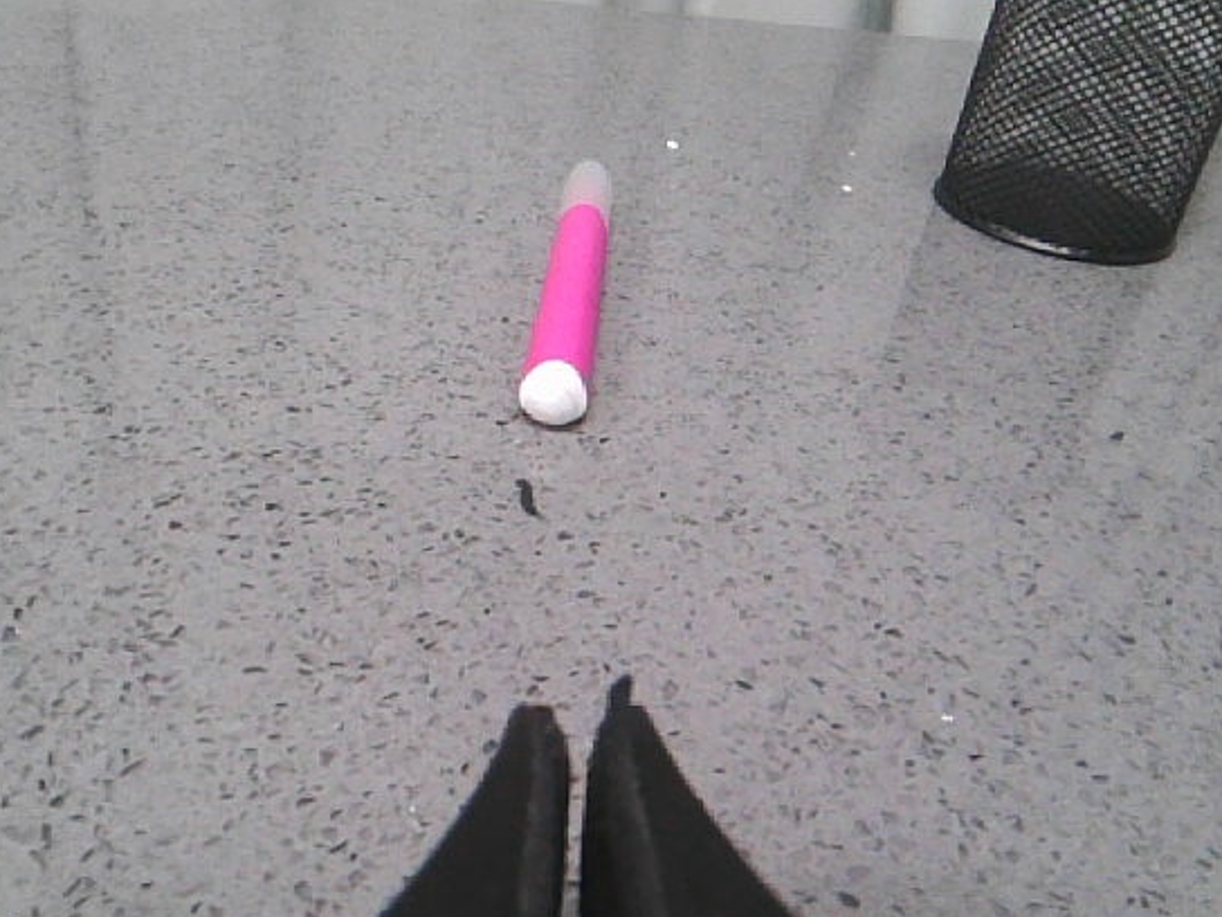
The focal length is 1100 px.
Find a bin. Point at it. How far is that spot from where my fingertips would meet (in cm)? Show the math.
Where the fingertips would meet: at (579, 785), depth ≈ 11.6 cm
Bin: at (1110, 106), depth ≈ 33.4 cm
Forward = object depth − fingertip depth = 33.4 − 11.6 = 21.8 cm
Right of the fingertips ≈ 15.8 cm
Down from the fingertips ≈ -14.2 cm
Straight-line distance = √(forward² + right² + down²) = √(21.8² + 15.8² + (-14.2)²) = 30.4 cm
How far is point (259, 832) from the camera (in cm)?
15.4
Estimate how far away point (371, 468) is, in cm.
22.4
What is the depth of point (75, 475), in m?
0.21
